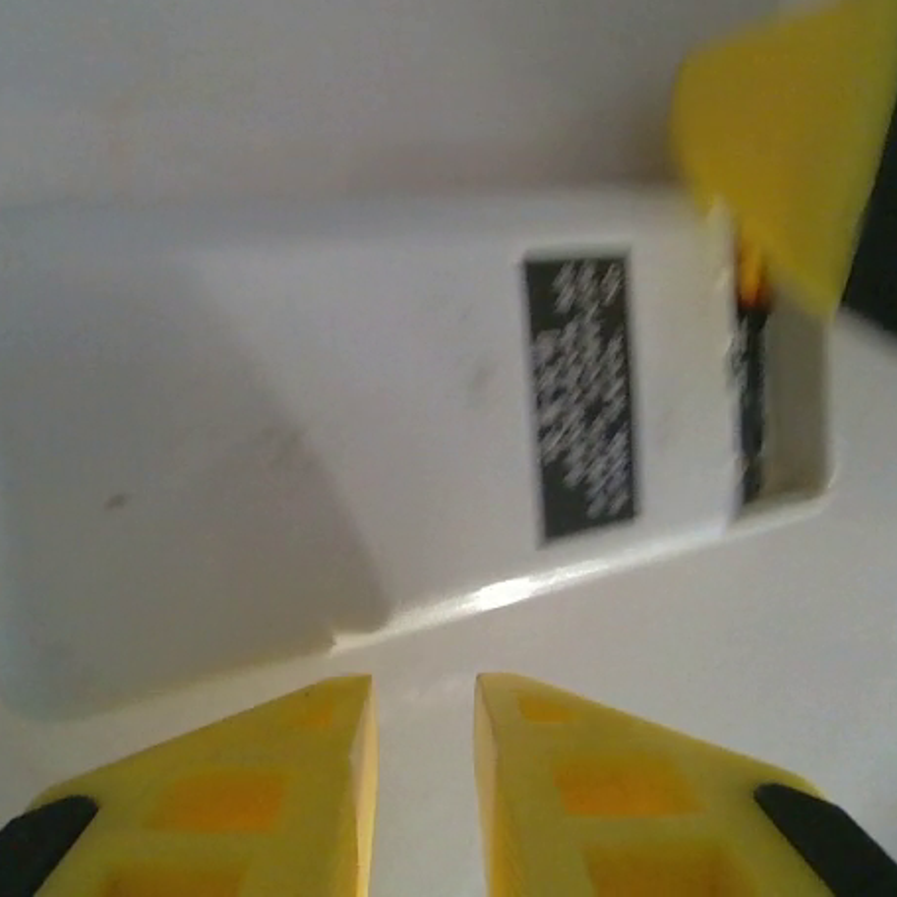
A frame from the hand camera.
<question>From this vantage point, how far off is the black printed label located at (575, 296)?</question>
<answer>The black printed label located at (575, 296) lies at roughly 98 millimeters from the camera.</answer>
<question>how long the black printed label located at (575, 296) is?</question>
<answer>Taking its longest dimension, the black printed label located at (575, 296) measures about 35 millimeters.</answer>
